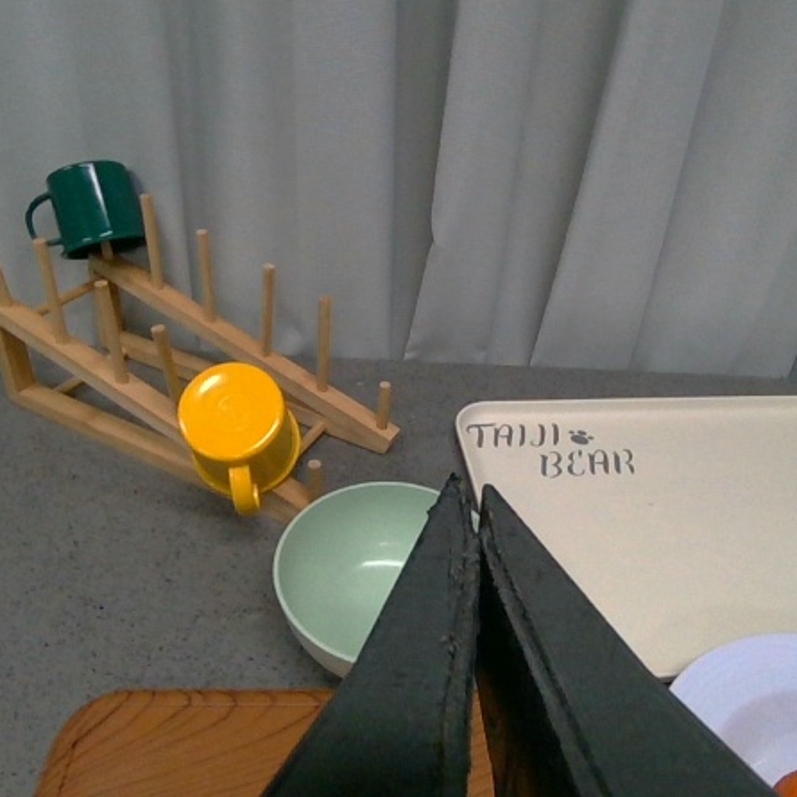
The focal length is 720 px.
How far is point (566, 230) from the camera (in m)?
0.639
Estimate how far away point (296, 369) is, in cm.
60.6
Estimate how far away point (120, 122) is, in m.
0.601
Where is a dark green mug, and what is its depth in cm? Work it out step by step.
Pixel: (94, 206)
Edge pixels: (76, 164), (89, 256)
Span in the image = √((89 − 76)² + (256 − 164)²) = 93 px
Real span ≈ 7.9 cm
Distance = focal length × real span ÷ span in the image = 720 × 7.9 ÷ 93 = 61.2 cm
